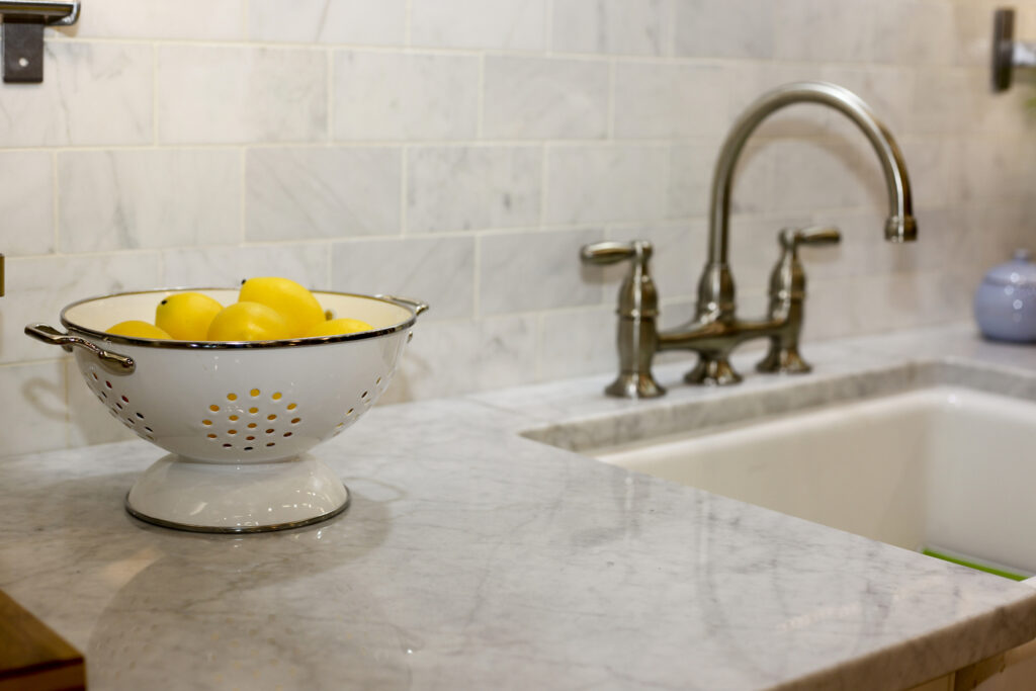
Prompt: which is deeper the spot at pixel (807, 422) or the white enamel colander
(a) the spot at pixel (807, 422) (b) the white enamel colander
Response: (a)

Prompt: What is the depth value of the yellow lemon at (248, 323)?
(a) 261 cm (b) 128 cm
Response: (b)

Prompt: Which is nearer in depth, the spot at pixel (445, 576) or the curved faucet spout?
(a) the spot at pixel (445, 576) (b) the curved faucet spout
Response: (a)

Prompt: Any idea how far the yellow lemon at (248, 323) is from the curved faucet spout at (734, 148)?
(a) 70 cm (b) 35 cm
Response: (a)

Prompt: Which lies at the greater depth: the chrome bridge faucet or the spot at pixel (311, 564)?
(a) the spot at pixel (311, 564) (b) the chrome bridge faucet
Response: (b)

